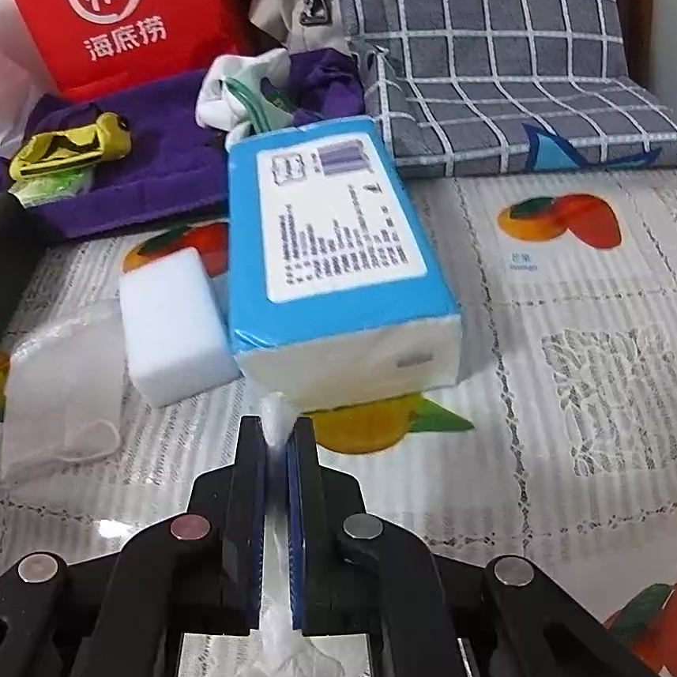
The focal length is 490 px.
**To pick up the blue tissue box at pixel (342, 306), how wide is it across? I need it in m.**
around 0.085 m

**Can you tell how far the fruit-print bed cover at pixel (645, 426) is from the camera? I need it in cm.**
around 16.8 cm

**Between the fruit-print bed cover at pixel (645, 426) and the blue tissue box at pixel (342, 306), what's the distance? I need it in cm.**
around 15.2 cm

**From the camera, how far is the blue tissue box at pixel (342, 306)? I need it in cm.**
around 18.2 cm

